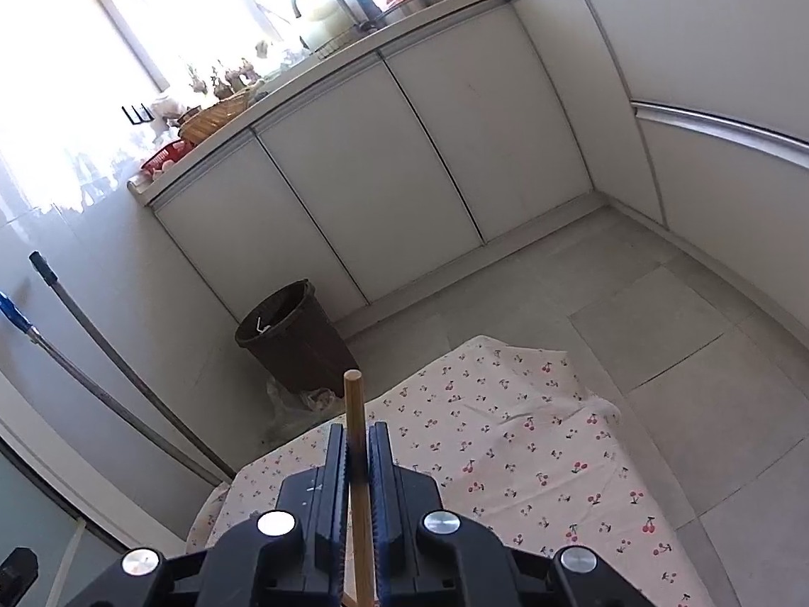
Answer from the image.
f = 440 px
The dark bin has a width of 0.216 m.
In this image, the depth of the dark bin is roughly 1.103 m.
